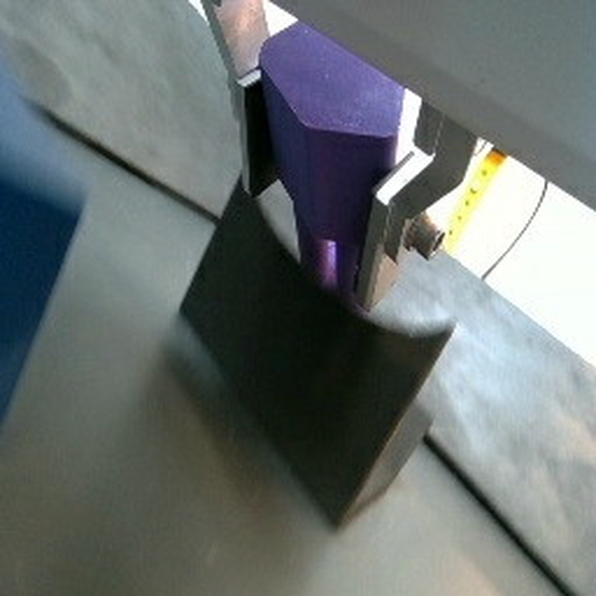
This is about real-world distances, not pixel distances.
The segment joining the point at (362, 362) and the point at (182, 448) has a length of 7 cm.
Straight-line distance, the point at (117, 122) to the point at (464, 364): 40 cm.
From the point at (504, 243) to the point at (504, 280) it is 4 cm.
Between the point at (117, 122) and the point at (182, 448), the nearer to the camera turns out to be the point at (182, 448).
The estimated depth of the point at (504, 243) from the camera is 54 cm.
